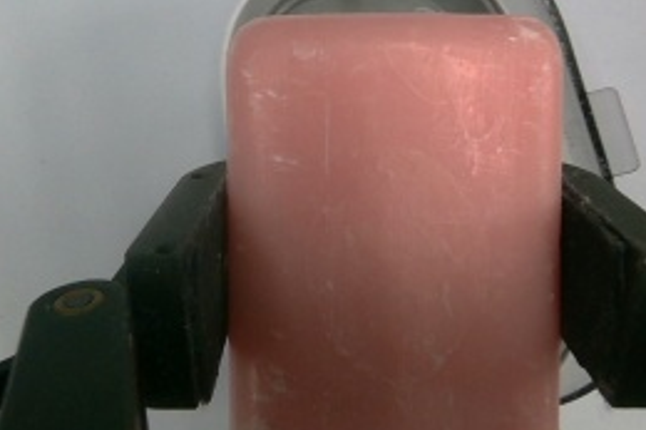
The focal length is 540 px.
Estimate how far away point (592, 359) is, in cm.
7.7
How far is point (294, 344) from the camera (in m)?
0.081
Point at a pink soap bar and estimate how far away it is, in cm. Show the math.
Pixel: (396, 108)
Endpoints: (229, 243), (557, 243)
Size in pixels = 557 − 229 = 328 px
Real size ≈ 5.0 cm
Distance = focal length × real size / size in pixels = 540 × 5.0 / 328 = 8.2 cm
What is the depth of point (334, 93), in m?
0.078
